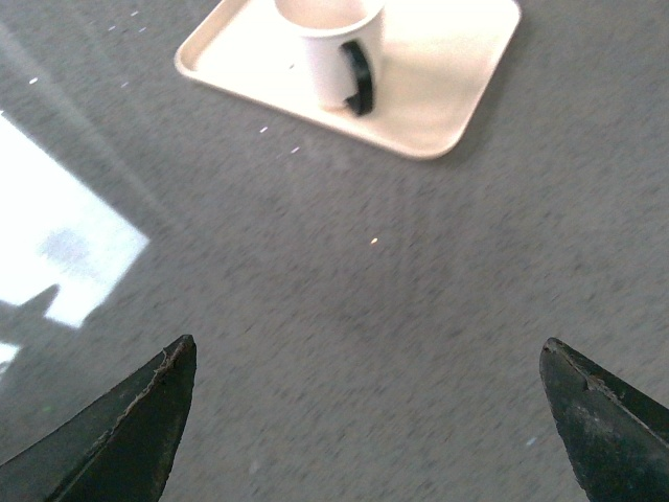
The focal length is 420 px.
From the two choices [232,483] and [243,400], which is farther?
[243,400]

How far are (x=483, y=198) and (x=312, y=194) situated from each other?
140mm

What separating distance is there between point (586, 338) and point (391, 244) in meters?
0.150

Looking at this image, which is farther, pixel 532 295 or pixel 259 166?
pixel 259 166

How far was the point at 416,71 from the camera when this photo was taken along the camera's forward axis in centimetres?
39.9

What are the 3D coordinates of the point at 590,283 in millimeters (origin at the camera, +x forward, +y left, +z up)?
(298, -184, -20)

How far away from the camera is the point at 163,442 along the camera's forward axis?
0.083 meters

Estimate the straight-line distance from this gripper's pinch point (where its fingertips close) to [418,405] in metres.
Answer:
0.193

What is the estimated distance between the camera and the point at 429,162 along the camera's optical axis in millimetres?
354

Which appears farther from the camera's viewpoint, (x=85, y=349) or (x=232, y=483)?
(x=85, y=349)

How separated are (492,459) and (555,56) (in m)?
0.365

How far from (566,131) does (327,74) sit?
0.691ft

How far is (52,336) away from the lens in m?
0.311

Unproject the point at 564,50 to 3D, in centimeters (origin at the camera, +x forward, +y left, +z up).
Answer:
(39.8, -22.2, 19.8)

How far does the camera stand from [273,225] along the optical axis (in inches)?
13.36

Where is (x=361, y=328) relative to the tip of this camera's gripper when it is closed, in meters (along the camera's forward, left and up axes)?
(0.197, -0.011, -0.030)

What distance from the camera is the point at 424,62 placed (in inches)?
15.90

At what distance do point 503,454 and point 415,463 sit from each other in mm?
55

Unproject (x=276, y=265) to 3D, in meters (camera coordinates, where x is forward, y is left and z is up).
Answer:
(0.324, 0.045, -0.007)

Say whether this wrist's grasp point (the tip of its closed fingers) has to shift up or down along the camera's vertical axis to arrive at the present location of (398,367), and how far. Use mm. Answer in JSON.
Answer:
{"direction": "down", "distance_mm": 54}

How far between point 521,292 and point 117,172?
35.6 cm

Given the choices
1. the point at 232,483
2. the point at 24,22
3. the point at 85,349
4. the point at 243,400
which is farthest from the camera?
the point at 24,22

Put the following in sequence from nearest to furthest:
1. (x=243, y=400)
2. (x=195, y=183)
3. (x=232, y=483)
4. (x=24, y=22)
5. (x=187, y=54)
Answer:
1. (x=232, y=483)
2. (x=243, y=400)
3. (x=195, y=183)
4. (x=187, y=54)
5. (x=24, y=22)

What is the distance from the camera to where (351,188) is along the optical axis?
13.72 inches

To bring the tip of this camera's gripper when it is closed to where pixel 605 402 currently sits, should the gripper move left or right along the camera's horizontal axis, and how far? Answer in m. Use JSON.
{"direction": "right", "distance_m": 0.044}

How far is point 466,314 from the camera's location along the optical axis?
0.972 feet

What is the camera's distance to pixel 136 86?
1.386 feet
